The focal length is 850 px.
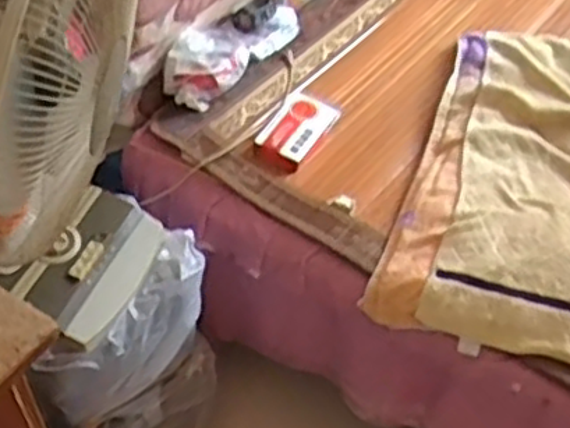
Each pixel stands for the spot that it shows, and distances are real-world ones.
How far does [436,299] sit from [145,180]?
514mm

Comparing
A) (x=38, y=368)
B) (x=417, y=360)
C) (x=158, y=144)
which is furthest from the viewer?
(x=158, y=144)

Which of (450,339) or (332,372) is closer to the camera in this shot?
(450,339)

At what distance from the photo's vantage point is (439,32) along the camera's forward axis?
5.093ft

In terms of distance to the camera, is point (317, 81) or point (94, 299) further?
point (317, 81)

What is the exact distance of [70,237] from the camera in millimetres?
1158

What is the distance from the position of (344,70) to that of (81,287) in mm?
625

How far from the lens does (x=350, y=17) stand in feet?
5.199

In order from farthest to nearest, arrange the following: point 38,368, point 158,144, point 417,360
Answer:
point 158,144 > point 417,360 > point 38,368

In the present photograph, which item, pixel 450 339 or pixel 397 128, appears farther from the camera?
pixel 397 128

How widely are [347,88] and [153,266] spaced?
48.0 cm

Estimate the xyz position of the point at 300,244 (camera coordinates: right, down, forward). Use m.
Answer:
(0.022, 0.045, 1.254)

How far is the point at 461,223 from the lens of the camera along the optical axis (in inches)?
47.74

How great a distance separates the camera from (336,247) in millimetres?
1245

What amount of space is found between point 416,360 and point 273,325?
255mm

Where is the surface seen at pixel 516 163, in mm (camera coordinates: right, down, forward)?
(337, -74, 1292)

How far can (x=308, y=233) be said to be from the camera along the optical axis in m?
1.263

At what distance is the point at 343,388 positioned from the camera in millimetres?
1376

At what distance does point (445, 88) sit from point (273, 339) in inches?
19.51

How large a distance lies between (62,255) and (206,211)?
0.271 meters

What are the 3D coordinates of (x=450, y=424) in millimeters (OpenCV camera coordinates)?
(235, 301, 1250)

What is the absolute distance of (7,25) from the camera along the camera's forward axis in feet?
2.350

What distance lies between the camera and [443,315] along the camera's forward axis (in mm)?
1151
